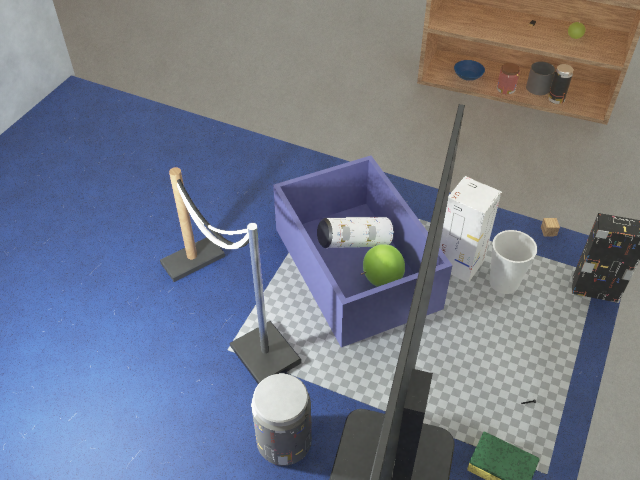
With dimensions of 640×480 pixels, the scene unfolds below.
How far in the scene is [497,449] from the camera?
107.7cm

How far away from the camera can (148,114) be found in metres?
1.663

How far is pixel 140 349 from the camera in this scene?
1.234m

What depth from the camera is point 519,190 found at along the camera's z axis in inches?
97.35

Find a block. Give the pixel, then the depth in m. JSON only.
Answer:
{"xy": [550, 227], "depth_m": 1.387}

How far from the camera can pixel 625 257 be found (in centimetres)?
121.2

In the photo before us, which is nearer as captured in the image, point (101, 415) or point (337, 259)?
point (101, 415)

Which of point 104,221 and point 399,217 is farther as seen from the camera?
point 104,221

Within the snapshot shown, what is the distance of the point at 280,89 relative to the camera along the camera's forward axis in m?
2.860

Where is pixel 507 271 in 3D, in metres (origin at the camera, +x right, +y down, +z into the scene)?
(0.324, 0.054, 1.254)

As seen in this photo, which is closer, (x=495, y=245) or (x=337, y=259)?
(x=495, y=245)

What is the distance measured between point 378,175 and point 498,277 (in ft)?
0.941

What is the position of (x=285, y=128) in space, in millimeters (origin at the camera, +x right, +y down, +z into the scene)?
(-128, -414, 2698)

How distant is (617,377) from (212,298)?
4.062 feet

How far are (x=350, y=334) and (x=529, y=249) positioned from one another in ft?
1.152

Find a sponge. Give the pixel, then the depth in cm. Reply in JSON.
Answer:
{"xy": [501, 460], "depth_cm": 106.5}

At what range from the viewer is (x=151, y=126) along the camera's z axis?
5.361ft

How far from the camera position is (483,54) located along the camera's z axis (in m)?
2.950

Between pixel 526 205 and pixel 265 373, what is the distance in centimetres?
150.2
